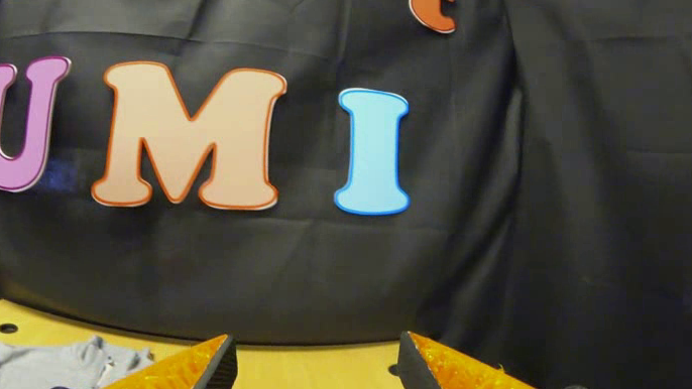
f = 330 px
the collar at (99, 355) depth (from camera) (inches): 16
real distance the spot at (378, 175) to the collar at (99, 355) (inches): 29
proximity winner the spot at (396, 279) vs the spot at (97, 159): spot at (97, 159)
range the spot at (157, 291) to the spot at (396, 279) (inches): 21
